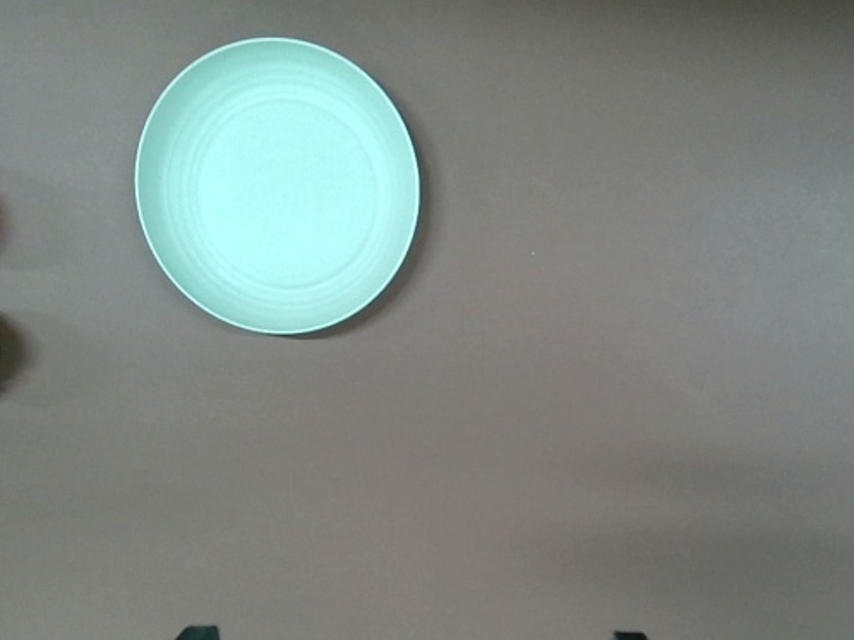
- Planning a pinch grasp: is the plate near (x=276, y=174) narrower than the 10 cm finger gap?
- no
